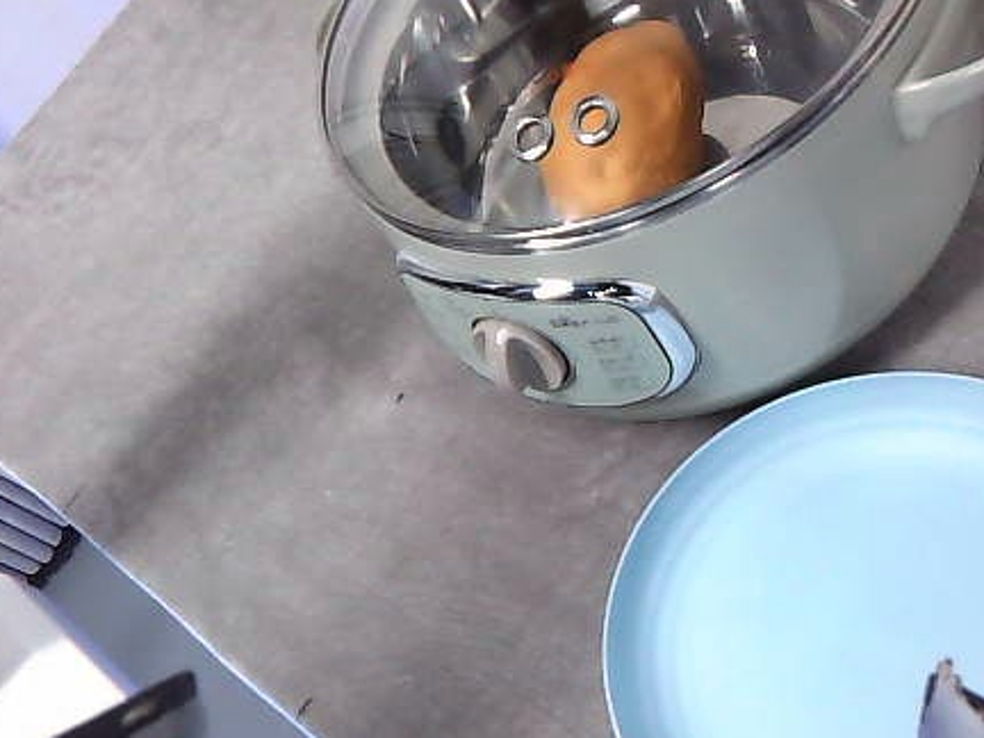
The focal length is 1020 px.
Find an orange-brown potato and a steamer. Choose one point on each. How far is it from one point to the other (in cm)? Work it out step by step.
Orange-brown potato: pixel (622, 115), depth ≈ 38.9 cm
Steamer: pixel (800, 231), depth ≈ 34.4 cm
Difference across the image ≈ 8.0 cm
Depth difference = 38.9 - 34.4 = 4.5 cm
Total distance = √(difference across the image² + depth difference²) = √(8.0² + 4.5²) = 9.2 cm
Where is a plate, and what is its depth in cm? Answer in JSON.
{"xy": [912, 622], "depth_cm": 36.9}
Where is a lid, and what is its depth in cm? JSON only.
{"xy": [436, 96], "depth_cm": 45.4}
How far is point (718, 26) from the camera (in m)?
0.47
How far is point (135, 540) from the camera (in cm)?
54.5
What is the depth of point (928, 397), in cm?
38.8
